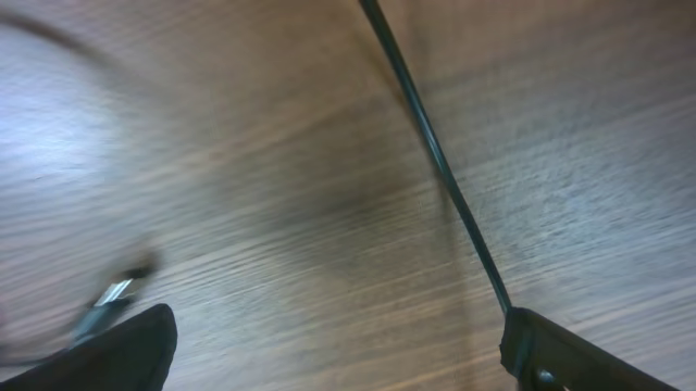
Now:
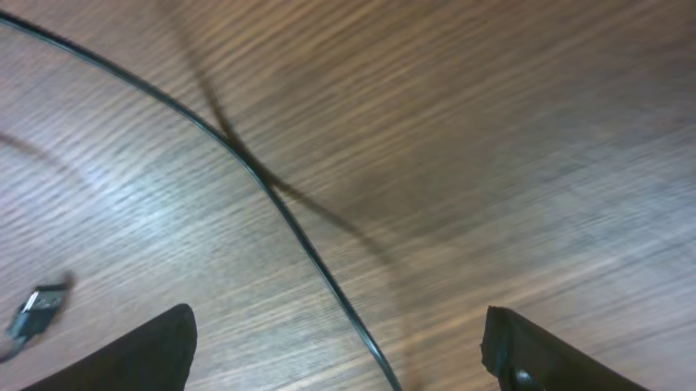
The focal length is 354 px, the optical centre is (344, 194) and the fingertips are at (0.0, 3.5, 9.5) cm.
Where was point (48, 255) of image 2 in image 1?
[130, 229]
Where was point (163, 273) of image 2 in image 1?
[293, 261]
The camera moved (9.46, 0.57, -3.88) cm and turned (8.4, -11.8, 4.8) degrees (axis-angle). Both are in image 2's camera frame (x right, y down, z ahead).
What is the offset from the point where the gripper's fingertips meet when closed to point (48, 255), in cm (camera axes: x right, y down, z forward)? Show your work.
In image 1: (130, 229)
Lens distortion: small
With the camera's turn undone = (130, 229) rotated by (-8.4, 11.8, -4.8) degrees = (221, 291)
Shift in x = 221 - 48 = 173 px
Pixels from centre = 221 - 344 = -123 px
Depth = (focal length · move right - pixels from centre · move ahead) / shift = (354 · 9.46 - (-123) · (-3.88)) / 173 = (3348.84 - 477.24) / 173 = 2871.6 / 173 = 16.6 cm
Right of the camera ≈ -14.1 cm
Down from the camera ≈ 2.9 cm
From the fingertips = (right, down, depth) - fingertips = (-14.1, 2.9, 16.6) - (0.0, 3.5, 9.5) = (-14.1, -0.6, 7.1) cm
Between the fingers? no
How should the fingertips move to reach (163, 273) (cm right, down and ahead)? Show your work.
In image 1: (293, 261)
Lens distortion: small
With the camera's turn undone = (293, 261) rotated by (-8.4, 11.8, -4.8) degrees = (374, 317)
Shift in x = 374 - 163 = 211 px
Pixels from centre = 374 - 344 = 30 px
Depth = (focal length · move right - pixels from centre · move ahead) / shift = (354 · 9.46 - 30 · (-3.88)) / 211 = (3348.84 - (-116.4)) / 211 = 3465.24 / 211 = 16.4 cm
Right of the camera = (x - centre x) · depth / focal length = (163 - 344) · 16.4 / 354 = -8.4 cm
Down from the camera = (y - centre y) · depth / focal length = (273 - 194) · 16.4 / 354 = 3.7 cm
From the fingertips = (right, down, depth) - fingertips = (-8.4, 3.7, 16.4) - (0.0, 3.5, 9.5) = (-8.4, 0.2, 6.9) cm
Between the fingers? no
